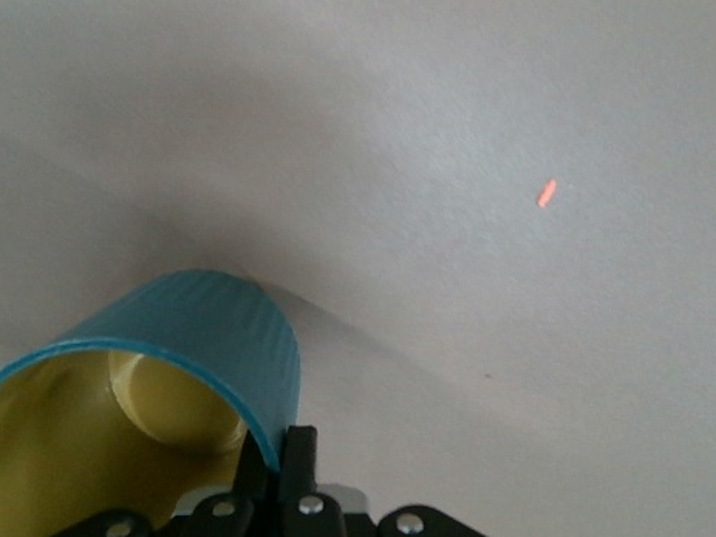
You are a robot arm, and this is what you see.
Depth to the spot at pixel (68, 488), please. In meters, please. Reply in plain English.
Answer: Depth: 0.18 m.
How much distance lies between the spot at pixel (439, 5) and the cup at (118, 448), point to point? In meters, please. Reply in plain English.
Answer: I get 0.19 m.
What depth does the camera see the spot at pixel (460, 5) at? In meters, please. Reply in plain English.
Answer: Estimated at 0.21 m.
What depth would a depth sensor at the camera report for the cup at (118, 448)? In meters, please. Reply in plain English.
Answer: Its depth is about 0.21 m.
